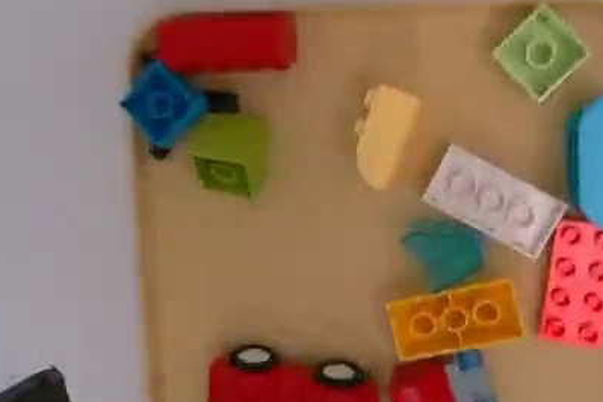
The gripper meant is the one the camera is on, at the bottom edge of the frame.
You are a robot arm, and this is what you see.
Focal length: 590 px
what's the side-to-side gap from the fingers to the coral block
right: 11.0 centimetres
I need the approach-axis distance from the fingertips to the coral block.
about 16.8 centimetres
